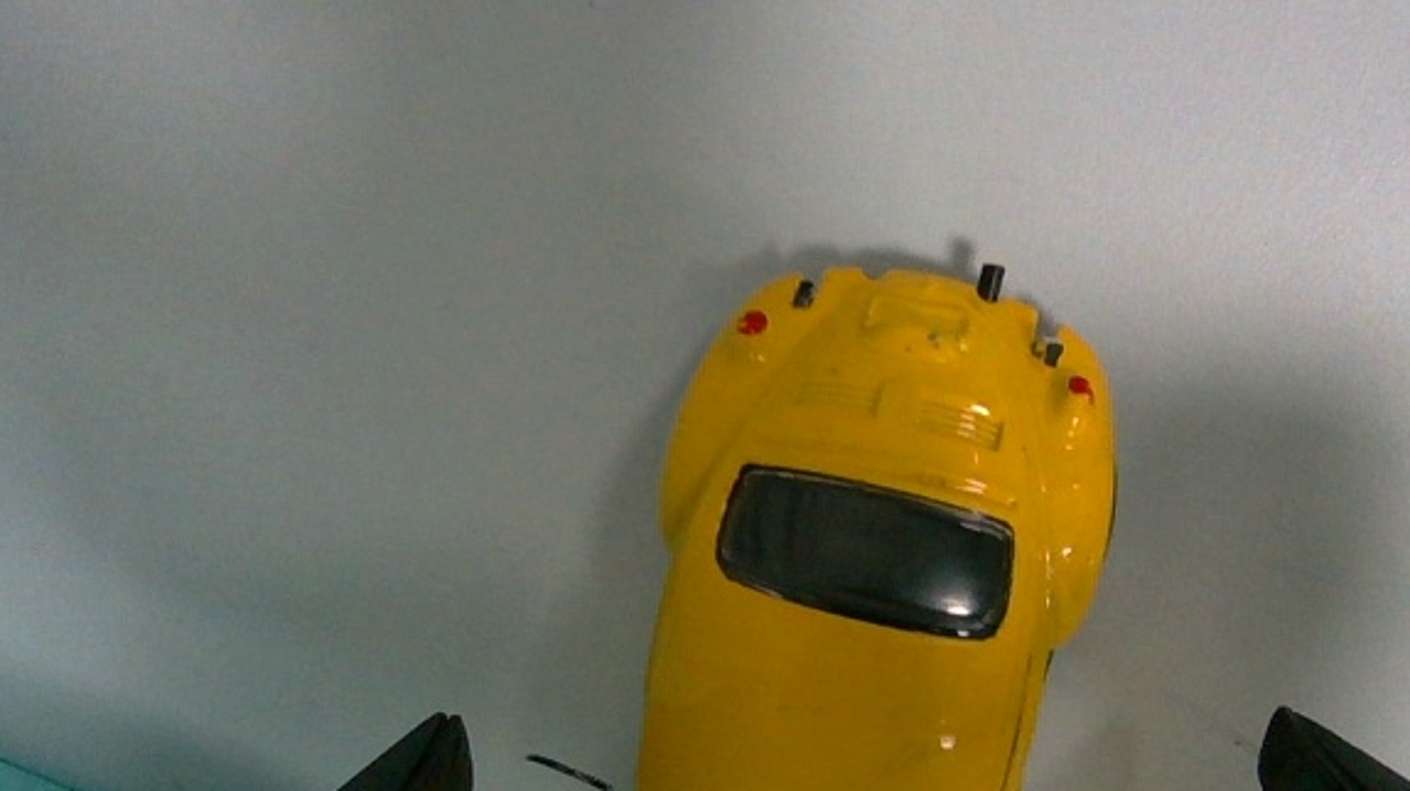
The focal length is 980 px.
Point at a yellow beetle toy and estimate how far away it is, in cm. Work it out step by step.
Location: (863, 698)
Edge pixels: (659, 605), (1041, 707)
Apparent span = sqrt((1041 - 659)^2 + (707 - 605)^2) = 395 px
Physical span: about 3.6 cm
Depth = focal length * physical span / apparent span = 980 * 3.6 / 395 = 8.9 cm
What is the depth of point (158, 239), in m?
0.13
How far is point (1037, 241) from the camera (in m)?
0.10
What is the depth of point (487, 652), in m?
0.14
